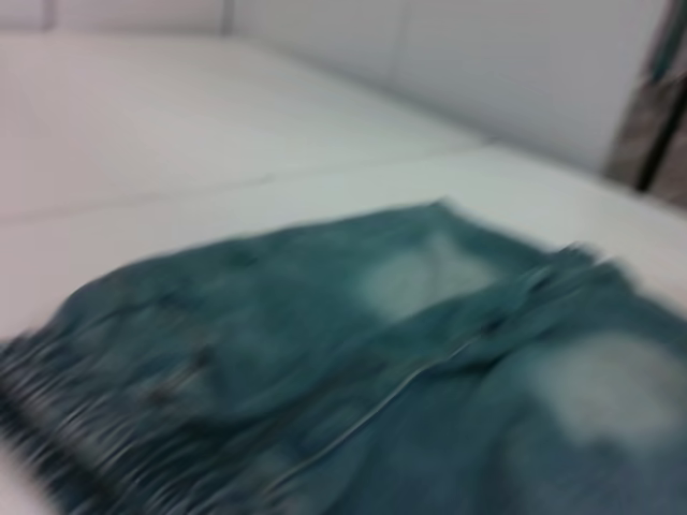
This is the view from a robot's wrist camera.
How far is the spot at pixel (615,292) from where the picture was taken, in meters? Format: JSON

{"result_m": 0.571}

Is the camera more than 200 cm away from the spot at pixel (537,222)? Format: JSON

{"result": false}

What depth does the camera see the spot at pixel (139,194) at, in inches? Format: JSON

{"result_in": 22.8}

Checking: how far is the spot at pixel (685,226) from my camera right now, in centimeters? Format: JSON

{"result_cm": 84.0}

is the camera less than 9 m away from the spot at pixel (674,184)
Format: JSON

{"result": true}

